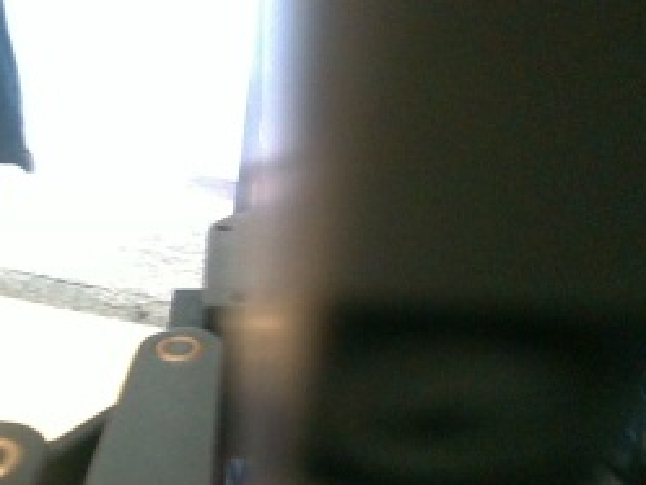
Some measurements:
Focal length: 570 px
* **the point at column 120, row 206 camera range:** 1.67m
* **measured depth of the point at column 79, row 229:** 1.54m
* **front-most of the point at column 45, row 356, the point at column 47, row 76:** the point at column 45, row 356
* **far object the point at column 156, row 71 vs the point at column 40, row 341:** the point at column 156, row 71
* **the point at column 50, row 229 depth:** 1.52m
